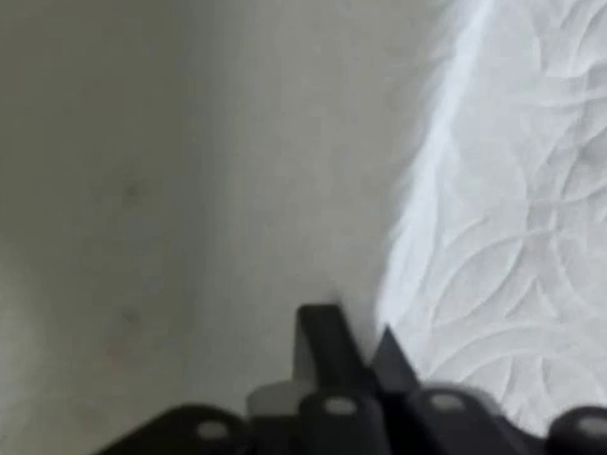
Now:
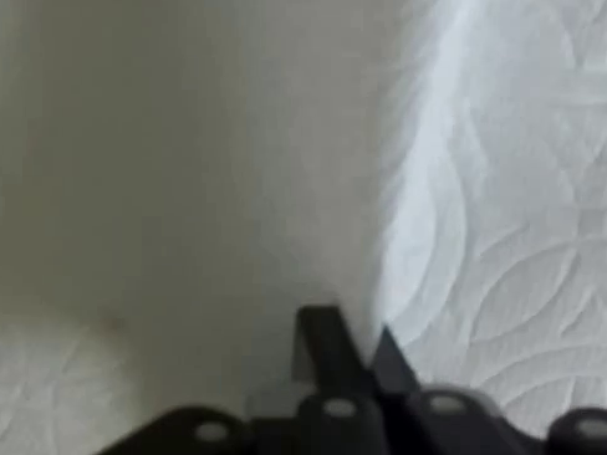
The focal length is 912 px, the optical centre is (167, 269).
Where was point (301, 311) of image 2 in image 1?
moved
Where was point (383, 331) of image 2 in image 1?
moved
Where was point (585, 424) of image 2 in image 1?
on the gripper
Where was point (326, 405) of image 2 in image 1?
on the gripper
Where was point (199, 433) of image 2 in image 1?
on the gripper
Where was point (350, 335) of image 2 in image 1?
on the gripper
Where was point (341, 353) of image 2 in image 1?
on the gripper
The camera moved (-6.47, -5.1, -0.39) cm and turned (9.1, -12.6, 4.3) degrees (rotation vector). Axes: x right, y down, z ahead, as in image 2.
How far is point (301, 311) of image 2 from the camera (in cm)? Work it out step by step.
Match in image 1: it moved, so can't triangulate
Depth by eye ≈ 16.5 cm
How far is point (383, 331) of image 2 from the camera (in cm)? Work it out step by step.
Match in image 1: it moved, so can't triangulate
Depth by eye ≈ 15.8 cm
